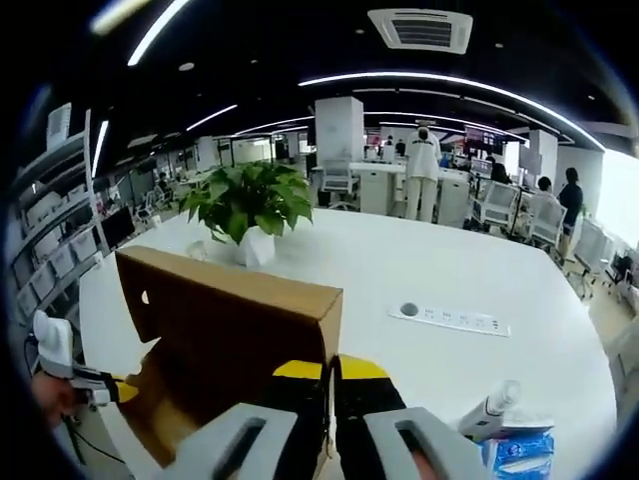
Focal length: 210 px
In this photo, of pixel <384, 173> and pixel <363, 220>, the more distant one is pixel <384, 173>.
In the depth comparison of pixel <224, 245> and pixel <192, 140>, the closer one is pixel <224, 245>.
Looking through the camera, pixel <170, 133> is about 3.69 metres away.
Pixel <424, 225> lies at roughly 0.86 metres from the camera.
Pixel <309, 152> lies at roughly 5.24 metres from the camera.
